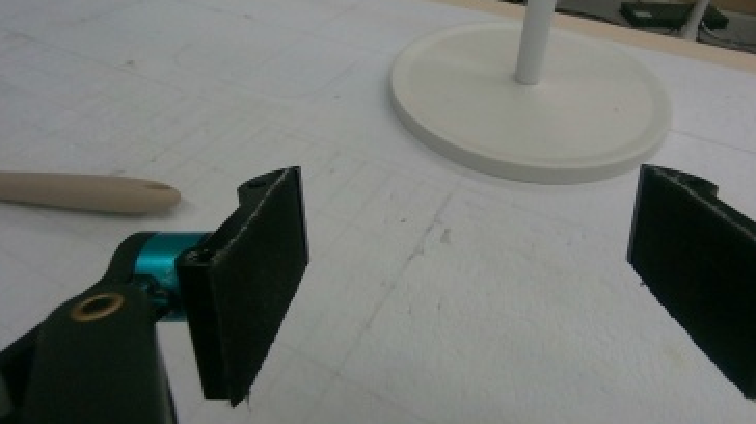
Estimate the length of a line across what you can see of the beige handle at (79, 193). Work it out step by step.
Physical size ≈ 1.9 cm
Endpoints: (78, 209), (81, 174)
Apparent size = √((81 - 78)² + (209 - 174)²) = 35 px
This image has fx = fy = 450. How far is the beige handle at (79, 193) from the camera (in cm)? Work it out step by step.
Depth = focal length · physical size / apparent size = 450 · 1.9 / 35 = 24.4 cm
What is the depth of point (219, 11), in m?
0.449
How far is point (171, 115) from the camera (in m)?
0.314
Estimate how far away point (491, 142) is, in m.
0.285
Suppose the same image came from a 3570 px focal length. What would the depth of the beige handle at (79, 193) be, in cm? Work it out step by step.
Depth = focal length · physical size / apparent size = 3570 · 1.9 / 35 = 193.8 cm
